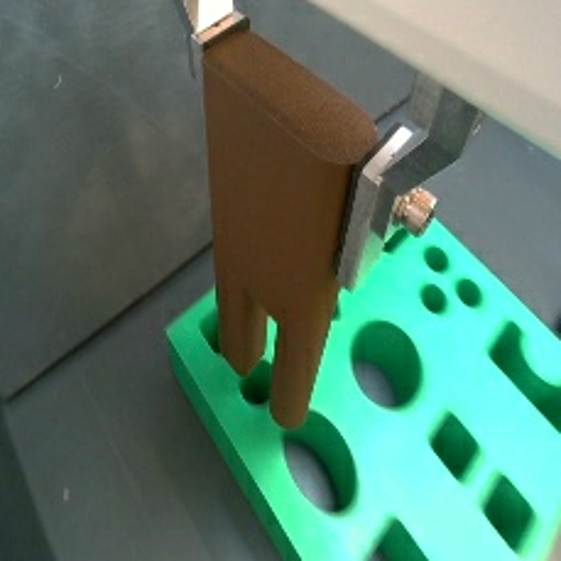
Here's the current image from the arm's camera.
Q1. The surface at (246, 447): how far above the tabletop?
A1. 5.0 cm

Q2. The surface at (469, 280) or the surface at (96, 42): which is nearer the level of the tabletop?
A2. the surface at (469, 280)

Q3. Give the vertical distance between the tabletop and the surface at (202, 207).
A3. 2.9 cm

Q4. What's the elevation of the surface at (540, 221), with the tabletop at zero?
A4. 0.0 cm

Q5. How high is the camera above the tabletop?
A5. 29.2 cm

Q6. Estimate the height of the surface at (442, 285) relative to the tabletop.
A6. 5.1 cm

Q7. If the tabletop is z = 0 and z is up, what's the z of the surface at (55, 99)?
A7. 11.5 cm

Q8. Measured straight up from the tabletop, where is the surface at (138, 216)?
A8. 4.6 cm

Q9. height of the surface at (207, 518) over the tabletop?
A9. 0.0 cm

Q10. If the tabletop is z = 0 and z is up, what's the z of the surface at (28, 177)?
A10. 9.0 cm

